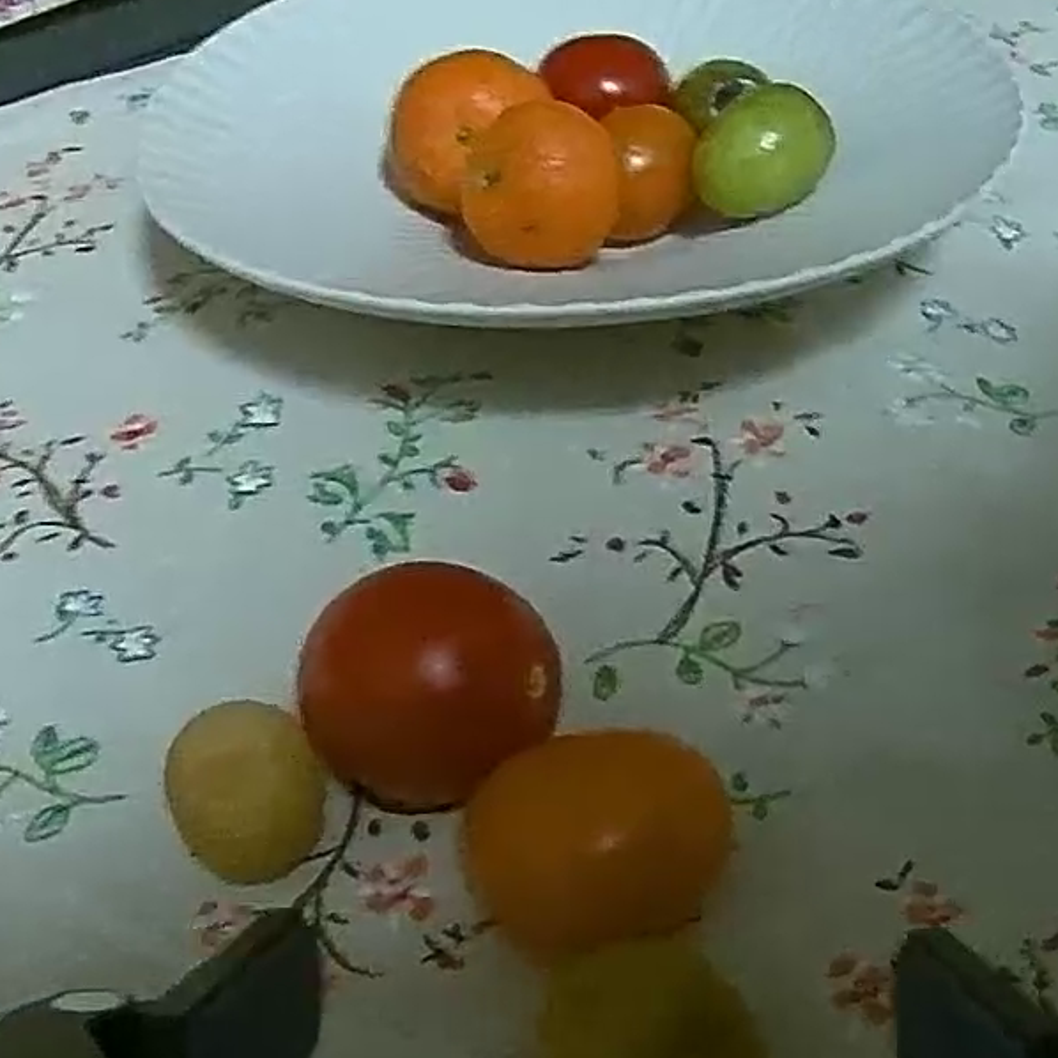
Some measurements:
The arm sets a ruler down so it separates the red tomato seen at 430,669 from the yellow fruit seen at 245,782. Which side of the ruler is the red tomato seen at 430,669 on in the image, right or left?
right

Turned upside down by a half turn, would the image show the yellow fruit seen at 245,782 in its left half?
no

